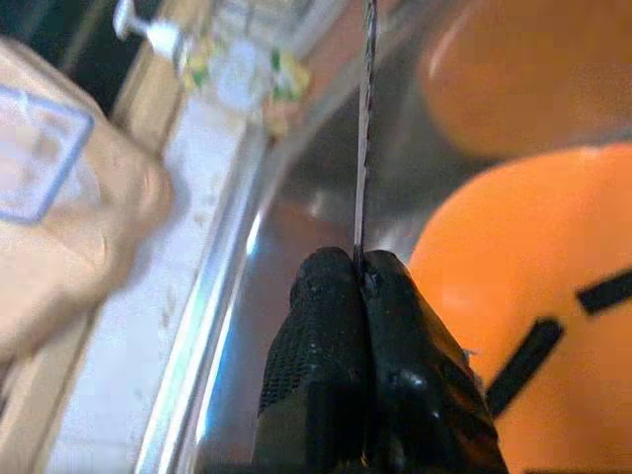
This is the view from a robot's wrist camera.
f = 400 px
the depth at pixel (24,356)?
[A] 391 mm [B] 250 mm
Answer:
[A]
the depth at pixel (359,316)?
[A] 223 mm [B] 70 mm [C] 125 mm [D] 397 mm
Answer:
[B]
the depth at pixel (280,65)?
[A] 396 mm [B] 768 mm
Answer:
[A]
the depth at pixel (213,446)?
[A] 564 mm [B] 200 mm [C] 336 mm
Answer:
[C]
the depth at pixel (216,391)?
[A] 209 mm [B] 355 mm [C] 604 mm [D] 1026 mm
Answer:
[B]
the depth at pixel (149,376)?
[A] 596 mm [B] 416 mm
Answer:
[B]
